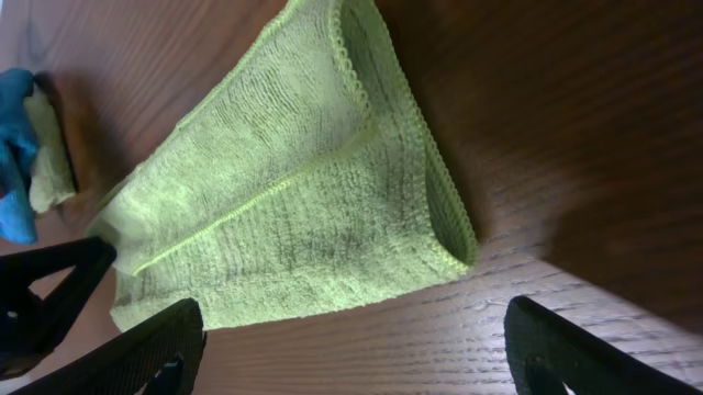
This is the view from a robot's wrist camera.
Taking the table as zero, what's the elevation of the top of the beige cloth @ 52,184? 2.7 centimeters
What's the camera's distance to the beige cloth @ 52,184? 35.0 centimeters
